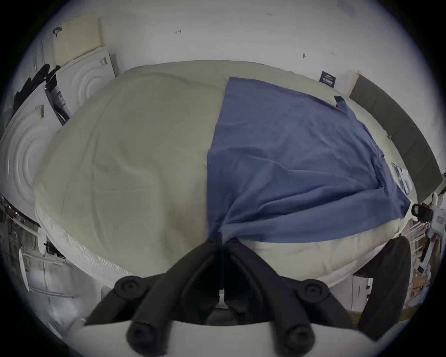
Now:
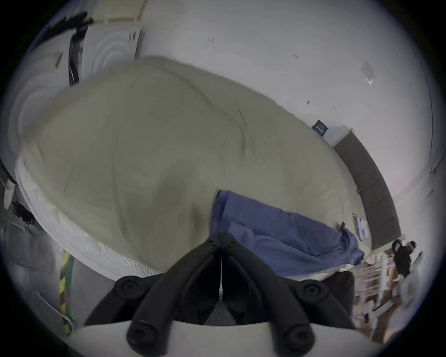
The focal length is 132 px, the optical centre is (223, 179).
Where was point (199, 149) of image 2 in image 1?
[173, 125]
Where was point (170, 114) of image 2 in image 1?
[144, 107]
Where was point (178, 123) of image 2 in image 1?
[151, 111]
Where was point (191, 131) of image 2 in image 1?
[164, 113]
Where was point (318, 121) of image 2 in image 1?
[323, 73]
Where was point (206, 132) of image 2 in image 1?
[182, 107]
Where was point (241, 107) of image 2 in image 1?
[226, 76]
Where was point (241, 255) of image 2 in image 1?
on the gripper
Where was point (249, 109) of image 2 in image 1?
[236, 75]
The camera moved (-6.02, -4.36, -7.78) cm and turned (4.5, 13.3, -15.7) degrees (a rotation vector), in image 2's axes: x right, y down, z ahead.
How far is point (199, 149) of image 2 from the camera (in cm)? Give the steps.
Match in image 1: (173, 125)
Lens distortion: too large to triangulate
Depth ≈ 28.0 cm
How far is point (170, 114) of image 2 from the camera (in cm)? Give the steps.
Match in image 1: (144, 107)
Lens distortion: too large to triangulate
Depth ≈ 30.6 cm
